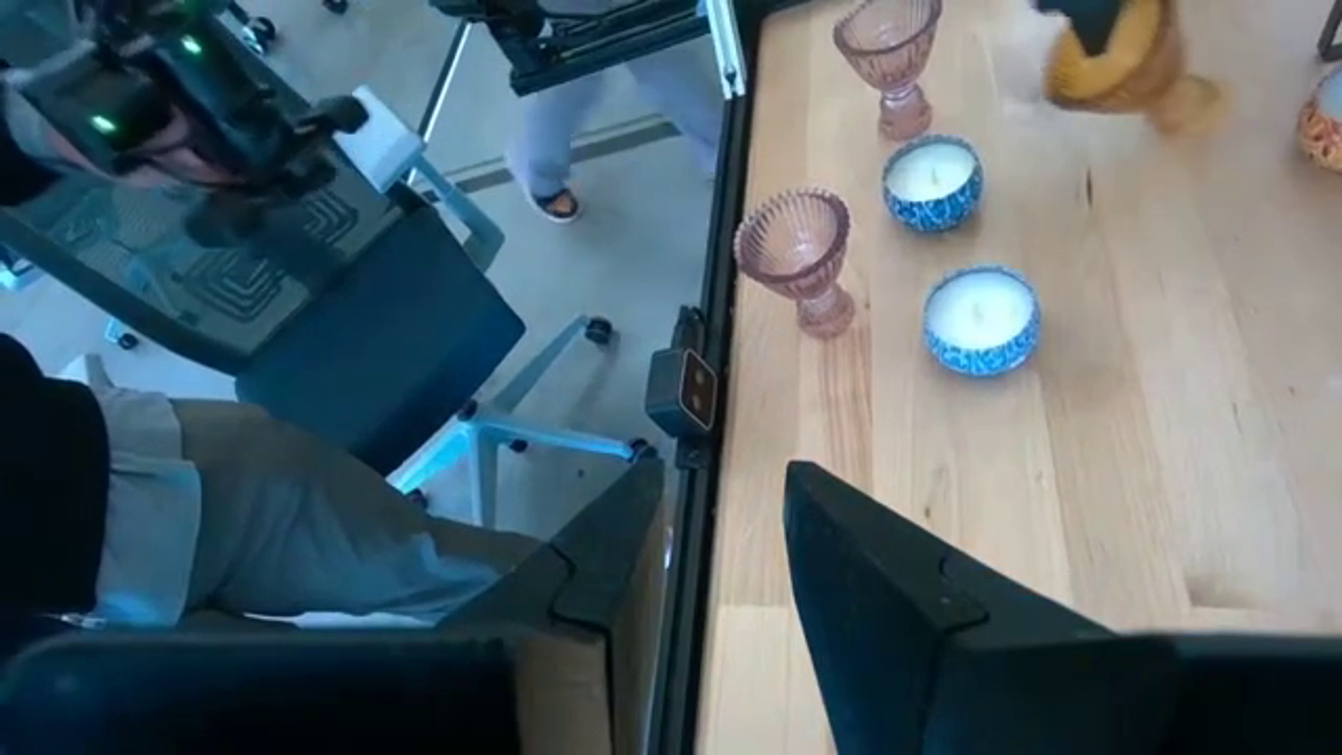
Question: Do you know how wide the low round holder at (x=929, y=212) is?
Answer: Somewhere near 6.2 centimeters.

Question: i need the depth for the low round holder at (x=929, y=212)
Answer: The low round holder at (x=929, y=212) sits about 43.6 centimeters away.

